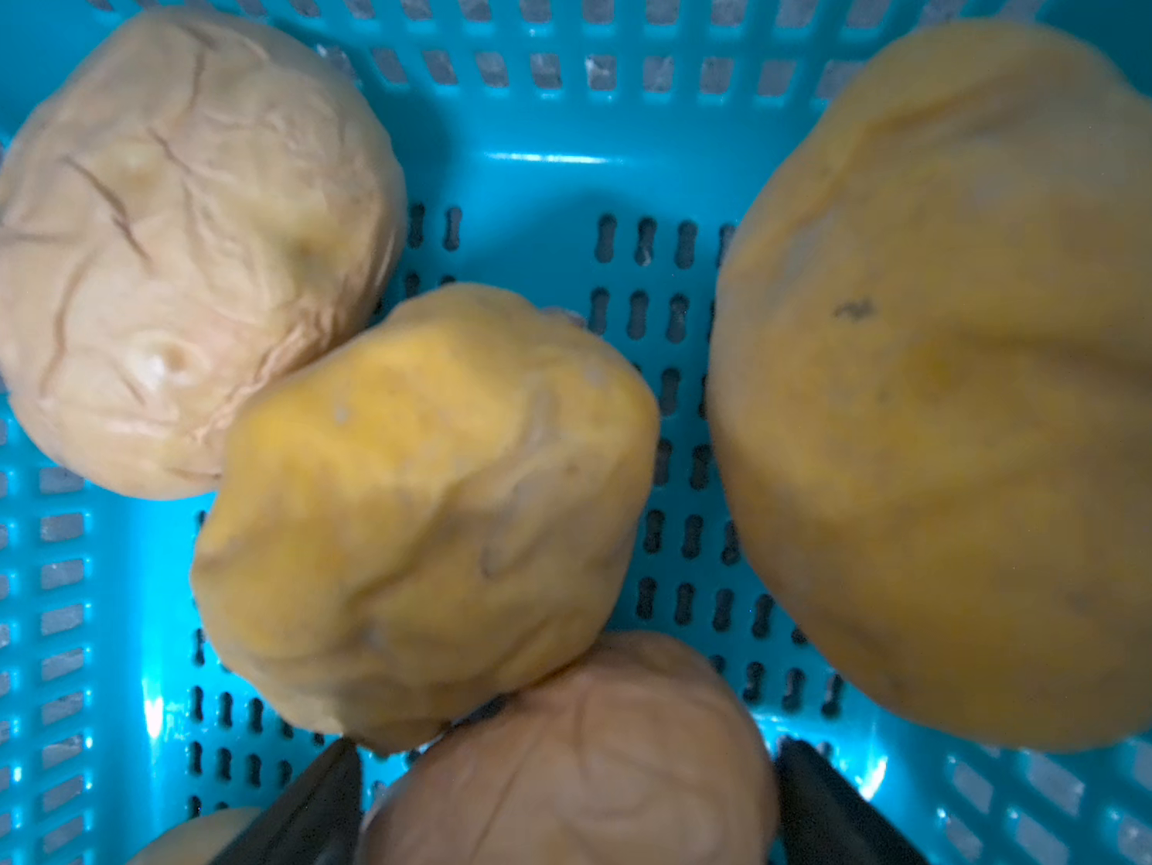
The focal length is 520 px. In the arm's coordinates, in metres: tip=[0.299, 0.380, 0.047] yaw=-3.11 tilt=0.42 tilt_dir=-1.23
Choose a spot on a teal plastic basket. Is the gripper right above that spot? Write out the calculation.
Teal plastic basket: pixel (597, 127)
Going straight down, the gripper lands at: (581, 761)
Error right in the image ≈ -0.001 m
Error up in the image ≈ 0.115 m
Image right, in the arm's axes = (cos(yaw), sin(yaw)) = (cos(-3.11), sin(-3.11)) = (-1.000, -0.032)
Image up, in the arm's axes = (-sin(yaw), cos(yaw)) = (0.032, -1.000)
Move = error right * image right + error up * image up = -0.001 * (-1.000, -0.032) + 0.115 * (0.032, -1.000) = (0.005, -0.115) m
New position = tip + move = (0.299, 0.380) + (0.005, -0.115) = (0.304, 0.265) m
Length of the move = sqrt(0.005^2 + (-0.115)^2) = 0.115 m
Lined up (within 0.02 m)? 0.115 >= 0.02, so no
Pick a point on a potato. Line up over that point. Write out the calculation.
Potato: pixel (189, 237)
Going straight down, the gripper lands at: (581, 761)
Error right in the image ≈ -0.058 m
Error up in the image ≈ 0.083 m
Image right, in the arm's axes = (cos(yaw), sin(yaw)) = (cos(-3.11), sin(-3.11)) = (-1.000, -0.032)
Image up, in the arm's axes = (-sin(yaw), cos(yaw)) = (0.032, -1.000)
Move = error right * image right + error up * image up = -0.058 * (-1.000, -0.032) + 0.083 * (0.032, -1.000) = (0.061, -0.081) m
New position = tip + move = (0.299, 0.380) + (0.061, -0.081) = (0.360, 0.299) m
Length of the move = sqrt(0.061^2 + (-0.081)^2) = 0.101 m
Already lined up (within 0.02 m)? 0.101 >= 0.02, so no
